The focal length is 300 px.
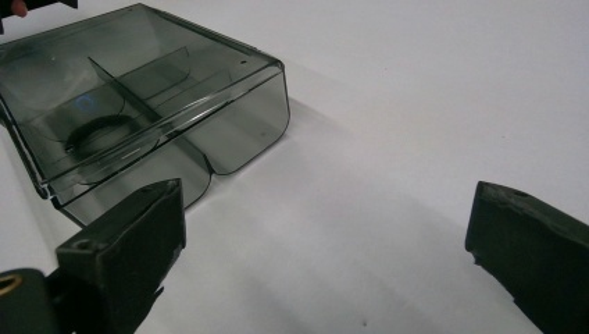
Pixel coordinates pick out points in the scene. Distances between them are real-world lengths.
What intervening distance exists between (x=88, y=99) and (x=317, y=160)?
0.662 feet

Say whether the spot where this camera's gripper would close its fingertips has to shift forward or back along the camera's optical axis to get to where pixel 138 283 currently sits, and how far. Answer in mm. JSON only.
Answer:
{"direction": "back", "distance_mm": 48}

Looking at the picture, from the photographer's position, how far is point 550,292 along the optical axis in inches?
2.53

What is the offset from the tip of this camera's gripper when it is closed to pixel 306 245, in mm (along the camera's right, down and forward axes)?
(-3, 31, 31)

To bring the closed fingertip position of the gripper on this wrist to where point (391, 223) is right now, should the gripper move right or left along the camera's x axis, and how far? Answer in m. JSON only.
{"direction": "right", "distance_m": 0.038}

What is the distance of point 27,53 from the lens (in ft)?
0.727

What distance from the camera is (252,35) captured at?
0.306m

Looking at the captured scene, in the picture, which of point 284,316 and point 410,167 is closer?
point 284,316

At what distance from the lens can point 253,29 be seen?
0.314 meters

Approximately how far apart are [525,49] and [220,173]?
24.8 centimetres

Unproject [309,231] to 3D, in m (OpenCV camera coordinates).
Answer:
(0.007, 0.032, 0.148)

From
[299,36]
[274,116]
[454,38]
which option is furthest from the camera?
[299,36]

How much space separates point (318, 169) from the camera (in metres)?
0.175

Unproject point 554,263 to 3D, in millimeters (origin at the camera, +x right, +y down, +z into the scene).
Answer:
(55, 20, 63)

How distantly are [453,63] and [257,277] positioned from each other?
0.699ft

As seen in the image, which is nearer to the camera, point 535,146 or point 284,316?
point 284,316

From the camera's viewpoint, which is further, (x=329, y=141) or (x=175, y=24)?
(x=175, y=24)

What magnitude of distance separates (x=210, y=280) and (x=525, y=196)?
123mm

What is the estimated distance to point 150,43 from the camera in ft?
0.903

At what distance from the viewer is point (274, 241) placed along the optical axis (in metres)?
0.147

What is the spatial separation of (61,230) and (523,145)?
26.2 cm

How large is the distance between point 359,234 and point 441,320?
0.047 meters

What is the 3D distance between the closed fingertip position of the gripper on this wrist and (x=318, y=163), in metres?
0.067

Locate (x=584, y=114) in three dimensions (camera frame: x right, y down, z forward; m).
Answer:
(0.173, -0.031, 0.179)

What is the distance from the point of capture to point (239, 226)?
0.156 metres

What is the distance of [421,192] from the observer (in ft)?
0.512

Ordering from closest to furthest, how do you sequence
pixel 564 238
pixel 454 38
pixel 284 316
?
1. pixel 564 238
2. pixel 284 316
3. pixel 454 38
